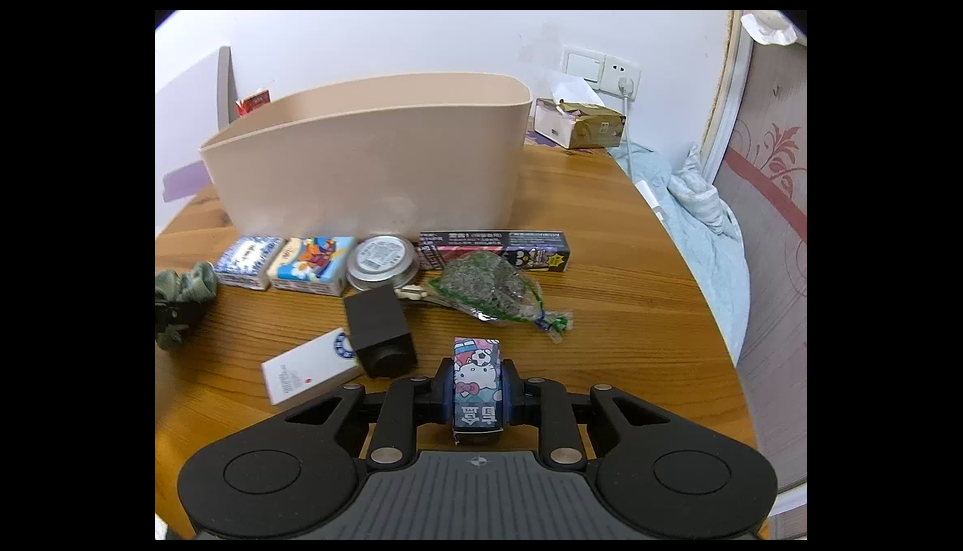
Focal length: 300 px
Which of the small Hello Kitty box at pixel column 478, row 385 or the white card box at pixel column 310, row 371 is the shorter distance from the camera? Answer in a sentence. In the depth comparison of the small Hello Kitty box at pixel column 478, row 385 and the white card box at pixel column 310, row 371, the closer one is the small Hello Kitty box.
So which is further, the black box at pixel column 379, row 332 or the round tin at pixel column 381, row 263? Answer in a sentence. Measured from the camera, the farther of the black box at pixel column 379, row 332 and the round tin at pixel column 381, row 263 is the round tin.
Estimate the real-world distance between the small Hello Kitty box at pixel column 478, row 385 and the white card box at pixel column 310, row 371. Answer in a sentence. The white card box at pixel column 310, row 371 lies at a distance from the small Hello Kitty box at pixel column 478, row 385 of about 101 mm.
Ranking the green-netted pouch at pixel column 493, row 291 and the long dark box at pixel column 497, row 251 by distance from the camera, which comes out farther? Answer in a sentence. Between the long dark box at pixel column 497, row 251 and the green-netted pouch at pixel column 493, row 291, the one that lies farther from the camera is the long dark box.
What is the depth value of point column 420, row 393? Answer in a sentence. The distance between the lens and point column 420, row 393 is 97 mm.
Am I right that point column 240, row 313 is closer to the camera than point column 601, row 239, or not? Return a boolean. true
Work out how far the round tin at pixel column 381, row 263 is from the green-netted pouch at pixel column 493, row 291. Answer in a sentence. The estimated distance from the green-netted pouch at pixel column 493, row 291 to the round tin at pixel column 381, row 263 is 82 mm.
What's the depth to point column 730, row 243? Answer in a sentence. From the lens, point column 730, row 243 is about 417 mm away.
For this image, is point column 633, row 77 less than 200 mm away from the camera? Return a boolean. false
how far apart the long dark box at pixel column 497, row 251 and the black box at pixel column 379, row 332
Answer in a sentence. The distance separating the long dark box at pixel column 497, row 251 and the black box at pixel column 379, row 332 is roughly 102 mm.
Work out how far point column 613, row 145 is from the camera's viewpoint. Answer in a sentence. The distance from the camera to point column 613, row 145 is 456 mm.
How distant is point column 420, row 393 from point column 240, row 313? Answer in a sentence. The Euclidean distance from point column 240, row 313 to point column 420, row 393 measures 197 mm.
